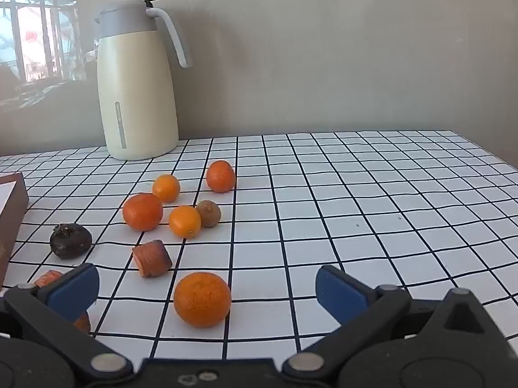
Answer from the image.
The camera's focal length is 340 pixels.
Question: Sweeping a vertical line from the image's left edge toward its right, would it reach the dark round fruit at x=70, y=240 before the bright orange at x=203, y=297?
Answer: yes

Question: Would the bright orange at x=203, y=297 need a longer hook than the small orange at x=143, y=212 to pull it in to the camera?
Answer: no

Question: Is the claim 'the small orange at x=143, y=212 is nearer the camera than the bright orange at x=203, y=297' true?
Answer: no

